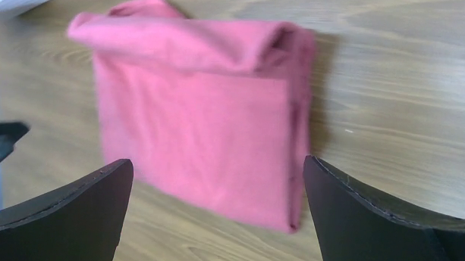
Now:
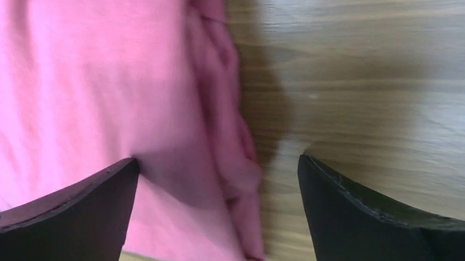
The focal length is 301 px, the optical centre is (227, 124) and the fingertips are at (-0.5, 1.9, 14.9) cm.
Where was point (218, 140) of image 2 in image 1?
[297, 140]
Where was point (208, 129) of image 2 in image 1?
[293, 133]
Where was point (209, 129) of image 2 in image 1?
[294, 133]
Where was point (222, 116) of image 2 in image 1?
[301, 128]
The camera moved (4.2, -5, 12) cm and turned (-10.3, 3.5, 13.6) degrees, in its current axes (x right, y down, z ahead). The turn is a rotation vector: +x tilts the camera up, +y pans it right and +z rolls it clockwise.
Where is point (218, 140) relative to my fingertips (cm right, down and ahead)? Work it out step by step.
Match in image 1: (297, 140)
Lens distortion: small
With the camera's turn undone = (297, 140) rotated by (10.3, -3.5, -13.6) degrees = (274, 71)
Disparity in y = 71 - 140 = -69 px
Pixels from centre = 71 - 124 = -53 px
Depth = (focal length * move down - pixels from centre * move ahead) / disparity = (301 * (-5) - (-53) * 12) / (-69) = (-1505 - (-636)) / (-69) = -869 / (-69) = 12.6 cm
Right of the camera = (x - centre x) * depth / focal length = (218 - 227) * 12.6 / 301 = -0.4 cm
Down from the camera = (y - centre y) * depth / focal length = (140 - 124) * 12.6 / 301 = 0.7 cm
From the fingertips = (right, down, depth) - fingertips = (-0.4, 0.7, 12.6) - (-0.5, 1.9, 14.9) = (0.1, -1.2, -2.3) cm
Between the fingers? no
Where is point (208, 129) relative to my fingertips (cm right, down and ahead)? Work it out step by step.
Match in image 1: (293, 133)
Lens distortion: small
With the camera's turn undone = (293, 133) rotated by (10.3, -3.5, -13.6) degrees = (269, 65)
Disparity in y = 65 - 129 = -64 px
Pixels from centre = 65 - 124 = -59 px
Depth = (focal length * move down - pixels from centre * move ahead) / disparity = (301 * (-5) - (-59) * 12) / (-64) = (-1505 - (-708)) / (-64) = -797 / (-64) = 12.5 cm
Right of the camera = (x - centre x) * depth / focal length = (208 - 227) * 12.5 / 301 = -0.8 cm
Down from the camera = (y - centre y) * depth / focal length = (129 - 124) * 12.5 / 301 = 0.2 cm
From the fingertips = (right, down, depth) - fingertips = (-0.8, 0.2, 12.5) - (-0.5, 1.9, 14.9) = (-0.3, -1.7, -2.4) cm
Between the fingers? no
